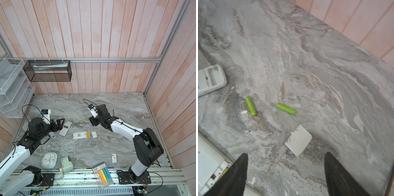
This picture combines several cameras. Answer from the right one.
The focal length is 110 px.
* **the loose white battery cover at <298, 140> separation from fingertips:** 128 millimetres.
